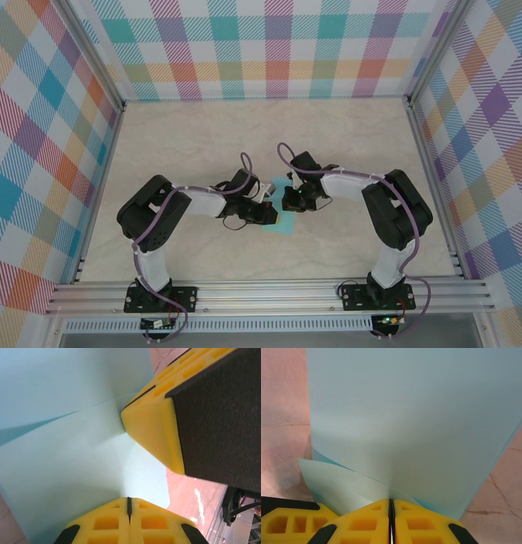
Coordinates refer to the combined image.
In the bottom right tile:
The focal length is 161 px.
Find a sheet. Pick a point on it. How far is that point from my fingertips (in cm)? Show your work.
Where the fingertips would meet: at (392, 507), depth ≈ 9.3 cm
Sheet: at (416, 409), depth ≈ 6.8 cm
Ahead = object depth − fingertip depth = 6.8 − 9.3 = -2.5 cm
Right of the fingertips ≈ 1.0 cm
Down from the fingertips ≈ -5.1 cm
Distance = √(ahead² + right² + down²) = √((-2.5)² + 1.0² + (-5.1)²) = 5.8 cm
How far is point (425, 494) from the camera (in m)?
0.080
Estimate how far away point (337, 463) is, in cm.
10.3
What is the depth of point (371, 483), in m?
0.094
